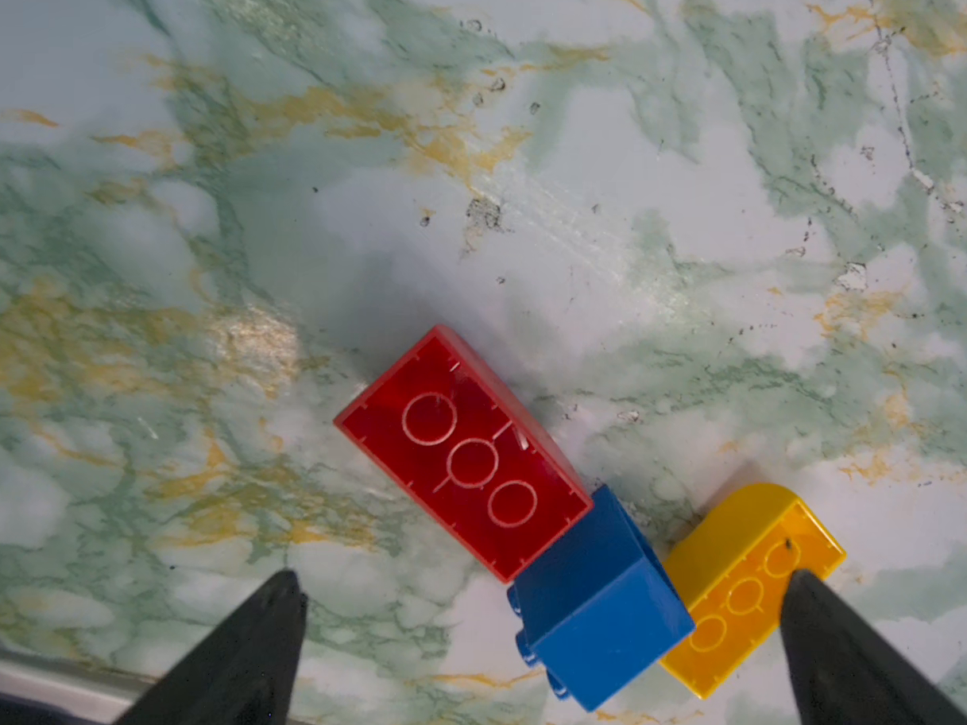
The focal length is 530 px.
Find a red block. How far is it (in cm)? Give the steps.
Pixel: (439, 420)
Endpoints: (388, 370), (552, 543)
Span in the image = √((552 − 388)² + (543 − 370)²) = 238 px
Physical span ≈ 6.4 cm
Depth = focal length × physical span ÷ span in the image = 530 × 6.4 ÷ 238 = 14.3 cm
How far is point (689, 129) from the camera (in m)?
0.150
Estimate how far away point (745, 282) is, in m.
0.166
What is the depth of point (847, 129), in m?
0.161
